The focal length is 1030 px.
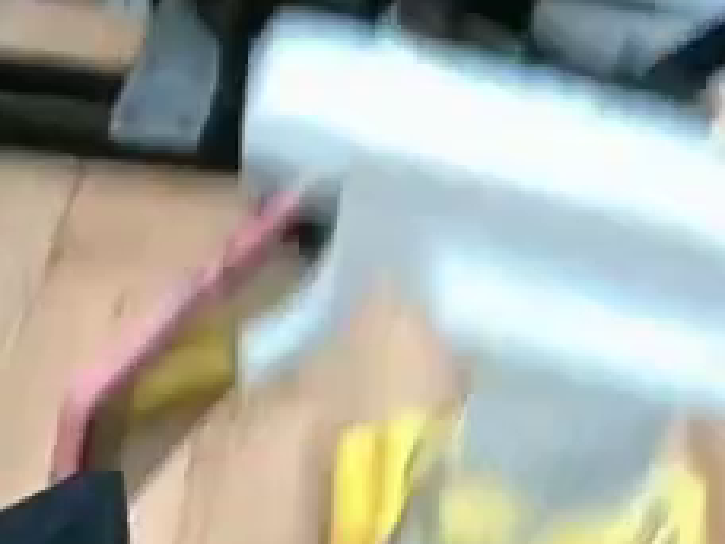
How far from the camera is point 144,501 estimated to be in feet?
1.362

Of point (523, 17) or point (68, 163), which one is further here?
point (68, 163)

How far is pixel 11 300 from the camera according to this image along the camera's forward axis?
500mm

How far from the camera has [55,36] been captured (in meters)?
0.689

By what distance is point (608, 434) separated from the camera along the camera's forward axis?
0.524 ft

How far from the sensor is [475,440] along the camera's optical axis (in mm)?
171

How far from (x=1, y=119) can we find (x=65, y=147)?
0.038m

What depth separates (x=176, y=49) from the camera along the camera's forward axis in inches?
25.58

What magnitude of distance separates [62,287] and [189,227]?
79 millimetres

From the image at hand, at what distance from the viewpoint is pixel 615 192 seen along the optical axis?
5.45 inches

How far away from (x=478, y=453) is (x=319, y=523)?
10.04 inches

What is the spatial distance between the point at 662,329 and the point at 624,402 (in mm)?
16

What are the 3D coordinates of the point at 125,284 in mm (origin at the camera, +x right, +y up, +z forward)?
(-116, -7, 516)

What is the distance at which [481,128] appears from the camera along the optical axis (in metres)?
0.144

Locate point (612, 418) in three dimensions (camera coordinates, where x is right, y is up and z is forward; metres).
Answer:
(0.039, -0.023, 0.157)

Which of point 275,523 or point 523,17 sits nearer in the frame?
point 523,17

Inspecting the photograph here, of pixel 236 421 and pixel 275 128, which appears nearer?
pixel 275 128

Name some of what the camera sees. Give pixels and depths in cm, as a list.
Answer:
- bottle (494, 424): 16.6 cm
